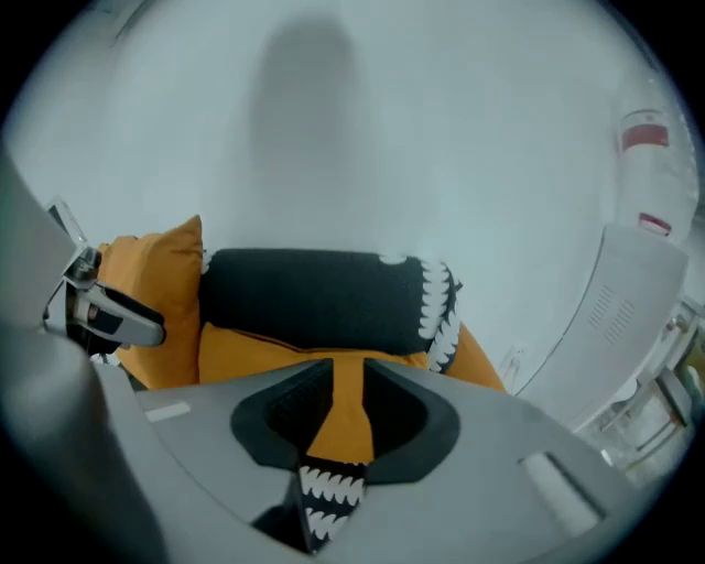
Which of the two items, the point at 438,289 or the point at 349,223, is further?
the point at 349,223

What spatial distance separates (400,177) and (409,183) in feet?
0.054

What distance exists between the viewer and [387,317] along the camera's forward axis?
0.245 metres

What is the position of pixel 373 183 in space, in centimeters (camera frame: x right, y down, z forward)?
(3.4, -15.2, 24.0)

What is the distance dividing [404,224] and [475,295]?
0.211m

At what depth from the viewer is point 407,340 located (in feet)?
0.801

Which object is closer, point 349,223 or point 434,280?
point 434,280

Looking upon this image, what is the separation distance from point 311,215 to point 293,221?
0.036m

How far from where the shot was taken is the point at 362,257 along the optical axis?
0.859 feet

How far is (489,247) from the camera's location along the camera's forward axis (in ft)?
0.831

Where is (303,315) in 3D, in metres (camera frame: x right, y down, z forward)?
(-0.078, 0.058, 0.258)

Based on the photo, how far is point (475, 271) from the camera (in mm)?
276

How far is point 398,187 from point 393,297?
173 millimetres

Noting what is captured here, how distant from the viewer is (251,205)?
27.4cm

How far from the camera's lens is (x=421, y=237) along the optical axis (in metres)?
0.266

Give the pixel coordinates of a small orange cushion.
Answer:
(255, 354)

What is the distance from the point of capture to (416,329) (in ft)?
0.793
